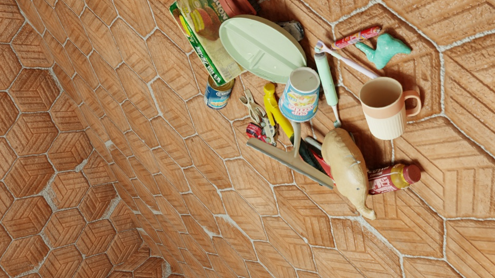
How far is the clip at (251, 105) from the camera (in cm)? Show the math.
Edge pixels: (244, 89), (264, 117)
Actual size ≈ 9.8 cm
Size in the image = √((264 - 244)² + (117 - 89)²) = 34 px
Focal length ≈ 480 px
Depth = focal length · actual size / size in the image = 480 · 9.8 / 34 = 138.4 cm
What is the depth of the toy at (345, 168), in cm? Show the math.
Edge pixels: (331, 129), (370, 219)
Actual size ≈ 22.9 cm
Size in the image = √((370 - 331)² + (219 - 129)²) = 98 px
Depth = focal length · actual size / size in the image = 480 · 22.9 / 98 = 112.2 cm
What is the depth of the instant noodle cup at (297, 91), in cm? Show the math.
Edge pixels: (299, 67), (299, 122)
Actual size ≈ 12.8 cm
Size in the image = 122 - 67 = 55 px
Depth = focal length · actual size / size in the image = 480 · 12.8 / 55 = 111.7 cm
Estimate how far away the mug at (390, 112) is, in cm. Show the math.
Edge pixels: (389, 77), (389, 140)
Actual size ≈ 12.6 cm
Size in the image = 140 - 77 = 63 px
Depth = focal length · actual size / size in the image = 480 · 12.6 / 63 = 96.0 cm
